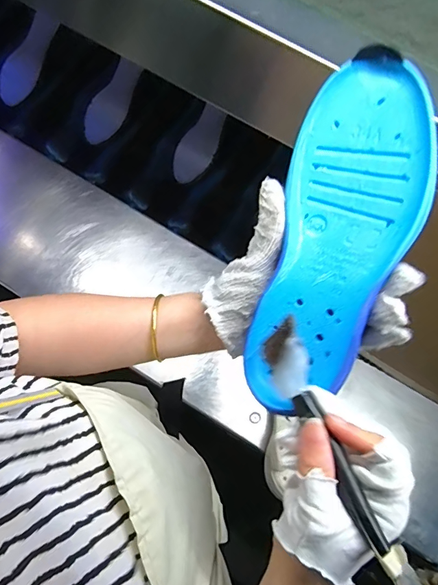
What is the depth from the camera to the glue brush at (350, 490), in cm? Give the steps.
Edge pixels: (276, 329), (393, 579)
Physical size across the line of sight ≈ 17.6 cm
Size in pixels = √((393 − 276)² + (579 − 329)²) = 276 px
Focal length ≈ 420 px
Depth = focal length × physical size ÷ size in pixels = 420 × 17.6 ÷ 276 = 26.8 cm
